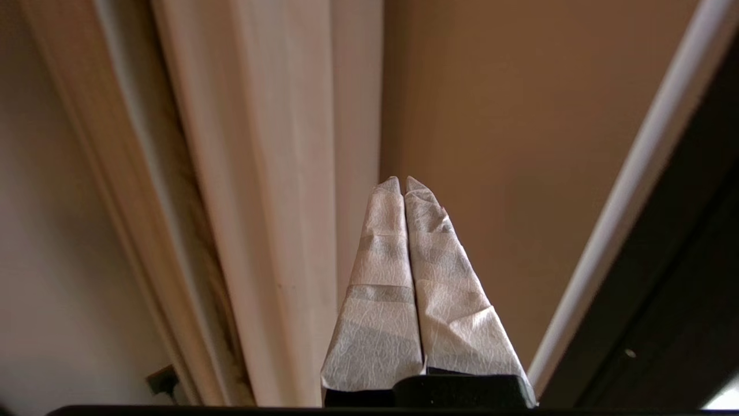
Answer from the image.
Question: In this picture, how far from the camera is the surface at (26, 359)?
Answer: It's about 76.1 centimetres away.

Question: In this picture, how far from the camera is the surface at (84, 342)?
Answer: It's about 81.7 centimetres away.

Question: In this picture, how far from the camera is the surface at (74, 259)?
Answer: It's about 73.2 centimetres away.

Question: In this picture, how far from the camera is the surface at (34, 255)?
Answer: It's about 69.0 centimetres away.

Question: In this picture, how far from the camera is the surface at (84, 372)?
Answer: It's about 84.8 centimetres away.

Question: In this picture, how far from the camera is the surface at (51, 351)?
Answer: It's about 78.2 centimetres away.

